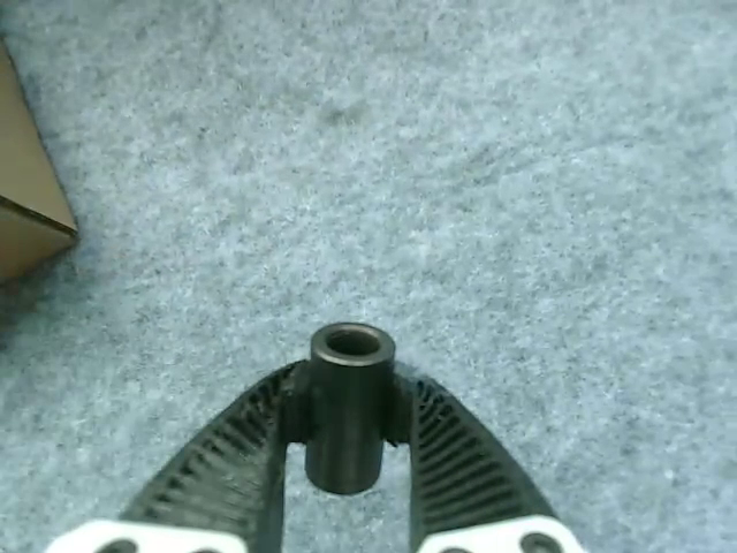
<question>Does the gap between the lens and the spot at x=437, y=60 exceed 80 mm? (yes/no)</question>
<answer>Yes.</answer>
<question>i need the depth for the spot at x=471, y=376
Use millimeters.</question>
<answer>~163 mm.</answer>
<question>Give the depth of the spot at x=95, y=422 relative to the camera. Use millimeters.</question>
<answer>~179 mm.</answer>
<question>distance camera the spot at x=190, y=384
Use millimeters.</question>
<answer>~176 mm.</answer>
